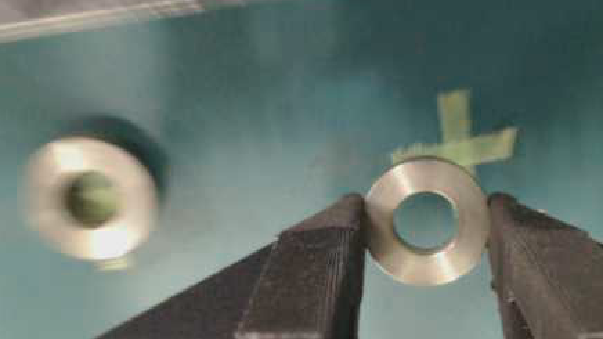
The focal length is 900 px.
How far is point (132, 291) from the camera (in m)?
0.18
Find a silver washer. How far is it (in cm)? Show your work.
Location: (415, 266)
Edge pixels: (423, 158), (432, 285)
Span in the image = √((432 - 423)² + (285 - 158)²) = 127 px
Real span ≈ 2.2 cm
Distance = focal length × real span / span in the image = 900 × 2.2 / 127 = 15.6 cm
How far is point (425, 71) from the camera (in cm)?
17.0
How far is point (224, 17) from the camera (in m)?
0.17
